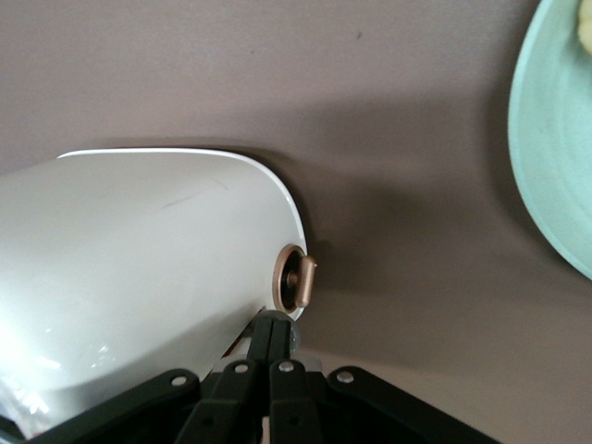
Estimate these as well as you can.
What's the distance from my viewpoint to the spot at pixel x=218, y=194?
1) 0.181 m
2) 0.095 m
1)
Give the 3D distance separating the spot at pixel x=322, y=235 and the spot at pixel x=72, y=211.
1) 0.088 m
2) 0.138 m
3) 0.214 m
2)
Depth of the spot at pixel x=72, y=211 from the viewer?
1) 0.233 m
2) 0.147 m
2)
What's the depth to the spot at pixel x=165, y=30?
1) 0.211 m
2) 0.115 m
1)
